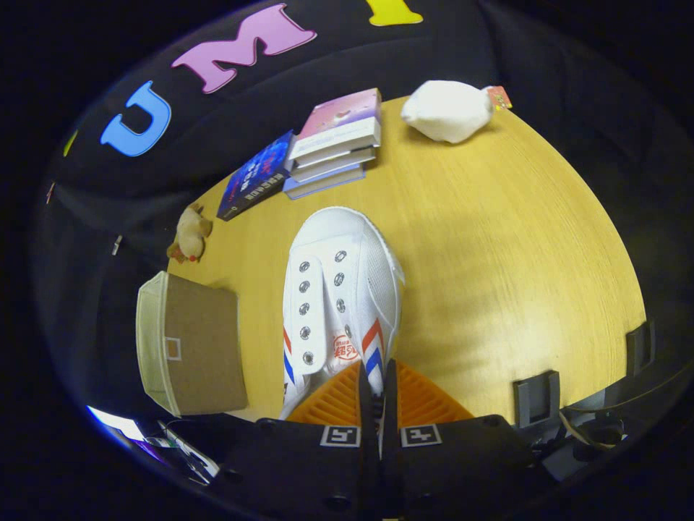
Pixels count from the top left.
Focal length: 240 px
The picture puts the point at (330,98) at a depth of 553 mm.
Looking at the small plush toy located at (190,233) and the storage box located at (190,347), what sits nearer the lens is the storage box.
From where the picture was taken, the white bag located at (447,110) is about 275 mm away.
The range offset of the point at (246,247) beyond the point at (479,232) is 224 mm.
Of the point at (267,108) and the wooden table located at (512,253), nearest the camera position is the wooden table located at (512,253).
